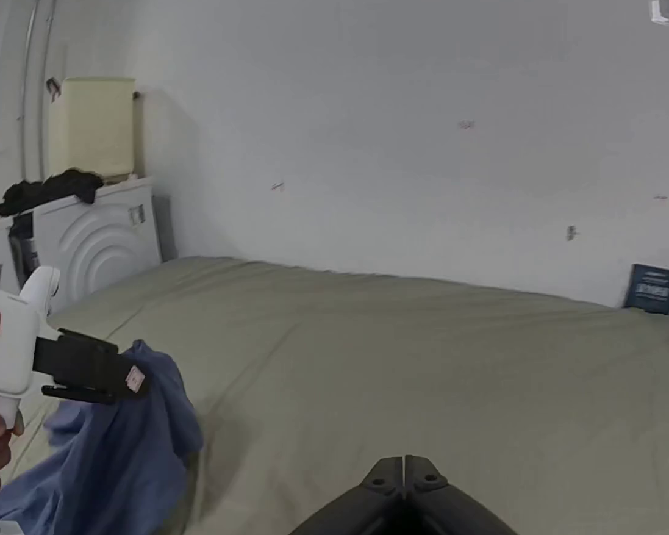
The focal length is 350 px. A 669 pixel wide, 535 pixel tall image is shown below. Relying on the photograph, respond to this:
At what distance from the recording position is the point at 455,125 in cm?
92.9

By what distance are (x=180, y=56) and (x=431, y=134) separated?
1.182 metres

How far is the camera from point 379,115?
102.0 centimetres

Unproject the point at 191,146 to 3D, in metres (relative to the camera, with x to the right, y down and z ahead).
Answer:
(-0.631, -0.527, 1.395)

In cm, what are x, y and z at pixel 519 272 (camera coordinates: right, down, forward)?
(56.0, 0.4, 95.0)

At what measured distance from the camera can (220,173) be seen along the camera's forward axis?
1355 millimetres

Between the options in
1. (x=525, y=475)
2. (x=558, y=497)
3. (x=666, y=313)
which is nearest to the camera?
(x=558, y=497)

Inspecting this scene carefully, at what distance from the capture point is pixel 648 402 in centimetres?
37.3

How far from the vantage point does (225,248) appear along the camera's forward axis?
144.4 cm

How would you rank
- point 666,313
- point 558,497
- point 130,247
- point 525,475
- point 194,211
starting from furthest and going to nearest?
point 194,211 → point 130,247 → point 666,313 → point 525,475 → point 558,497

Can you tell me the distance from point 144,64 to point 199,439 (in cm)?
180.6

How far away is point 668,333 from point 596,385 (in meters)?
0.389

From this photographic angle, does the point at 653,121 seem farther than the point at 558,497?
Yes

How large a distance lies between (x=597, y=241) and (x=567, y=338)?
423 millimetres

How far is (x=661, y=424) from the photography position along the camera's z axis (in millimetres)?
319

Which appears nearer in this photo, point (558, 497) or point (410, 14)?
point (558, 497)

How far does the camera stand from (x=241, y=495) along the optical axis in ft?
1.122

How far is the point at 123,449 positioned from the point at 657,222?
126.4 centimetres

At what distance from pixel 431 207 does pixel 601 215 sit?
0.522 meters

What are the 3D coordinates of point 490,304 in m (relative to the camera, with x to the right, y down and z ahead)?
(0.389, 0.087, 0.805)

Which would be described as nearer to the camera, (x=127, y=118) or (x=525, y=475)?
(x=525, y=475)

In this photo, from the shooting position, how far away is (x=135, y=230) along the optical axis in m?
1.326

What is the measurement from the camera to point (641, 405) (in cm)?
36.9
